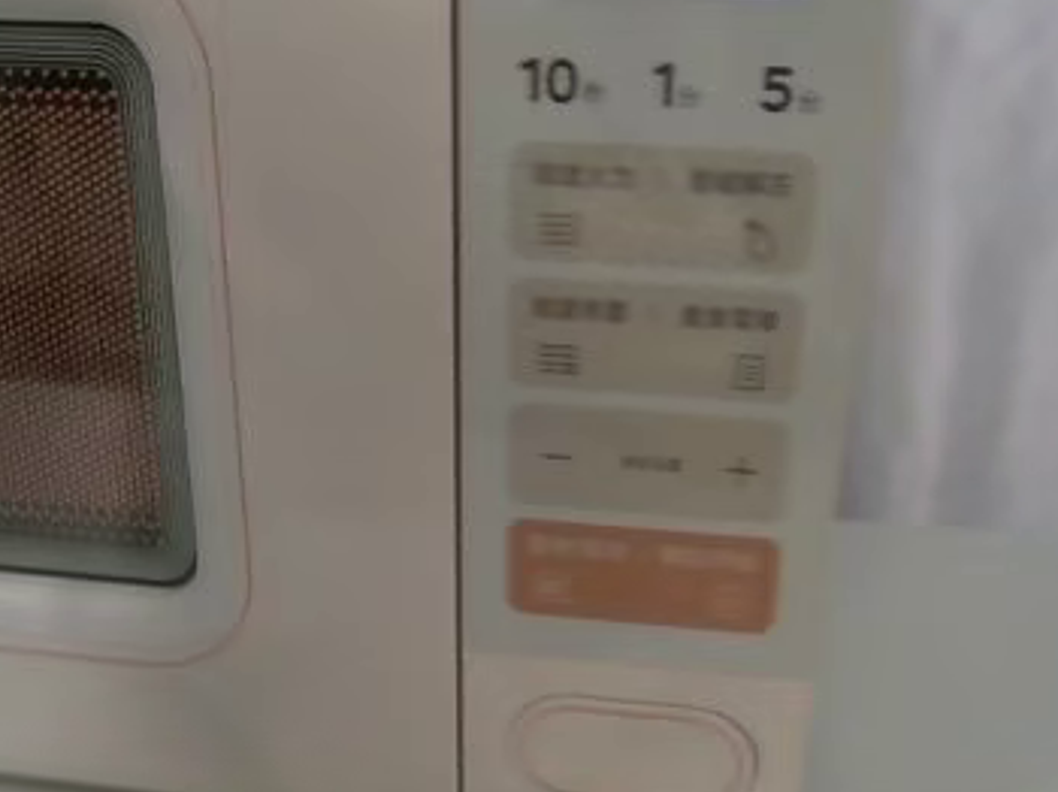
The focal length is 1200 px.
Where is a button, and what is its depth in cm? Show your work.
Position in the image: (633, 754)
Edges: (522, 743), (757, 764)
Size in the image = √((757 - 522)² + (764 - 743)²) = 236 px
True size ≈ 5.5 cm
Depth = focal length × true size / size in the image = 1200 × 5.5 / 236 = 28.0 cm
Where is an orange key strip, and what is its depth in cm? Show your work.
Position in the image: (639, 578)
Edges: (505, 562), (775, 588)
Size in the image = √((775 - 505)² + (588 - 562)²) = 271 px
True size ≈ 5.9 cm
Depth = focal length × true size / size in the image = 1200 × 5.9 / 271 = 26.1 cm
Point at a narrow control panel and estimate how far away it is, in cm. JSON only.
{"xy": [678, 309], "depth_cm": 23.6}
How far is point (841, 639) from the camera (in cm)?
41.3
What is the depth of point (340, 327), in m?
0.249
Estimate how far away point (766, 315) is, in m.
0.234
